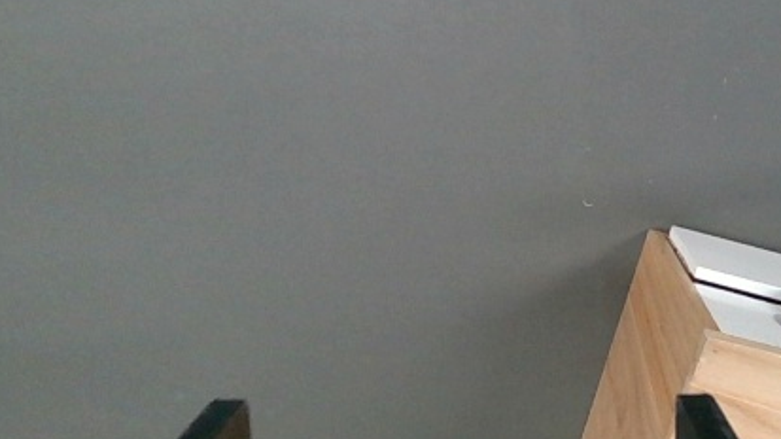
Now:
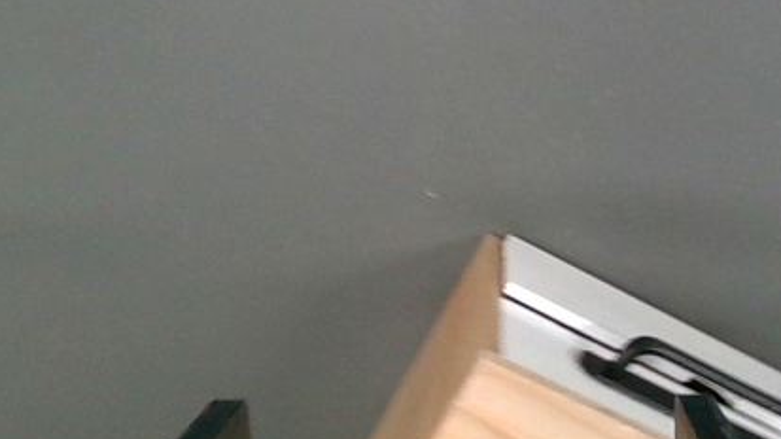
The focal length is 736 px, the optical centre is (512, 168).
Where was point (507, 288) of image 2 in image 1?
[695, 272]
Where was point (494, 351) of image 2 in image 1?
[713, 328]
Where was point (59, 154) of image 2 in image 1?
[246, 242]
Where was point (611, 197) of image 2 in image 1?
[760, 169]
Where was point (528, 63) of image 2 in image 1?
[654, 60]
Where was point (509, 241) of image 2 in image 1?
[674, 231]
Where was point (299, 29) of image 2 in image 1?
[436, 79]
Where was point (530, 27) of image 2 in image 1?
[648, 26]
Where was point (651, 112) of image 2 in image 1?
out of view
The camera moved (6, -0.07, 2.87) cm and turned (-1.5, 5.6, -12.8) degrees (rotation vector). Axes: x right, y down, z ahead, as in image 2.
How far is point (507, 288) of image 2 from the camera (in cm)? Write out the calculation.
Match in image 1: (695, 272)
Lens distortion: small
Corrected for the turn = (695, 272) rotated by (1.5, -5.6, 12.8) degrees = (596, 280)
Shift in x = 596 - 507 = 89 px
Pixels from centre = 596 - 512 = 84 px
Depth = (focal length × move right - pixels from centre × move ahead) / shift = (736 × 6 - 84 × 2.87) / 89 = (4416 - 241.08) / 89 = 4174.92 / 89 = 46.9 cm
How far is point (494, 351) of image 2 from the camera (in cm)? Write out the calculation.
Match in image 1: (713, 328)
Lens distortion: small
Corrected for the turn = (713, 328) rotated by (1.5, -5.6, 12.8) degrees = (600, 337)
Shift in x = 600 - 494 = 106 px
Pixels from centre = 600 - 512 = 88 px
Depth = (focal length × move right - pixels from centre × move ahead) / shift = (736 × 6 - 88 × 2.87) / 106 = (4416 - 252.56) / 106 = 4163.44 / 106 = 39.3 cm
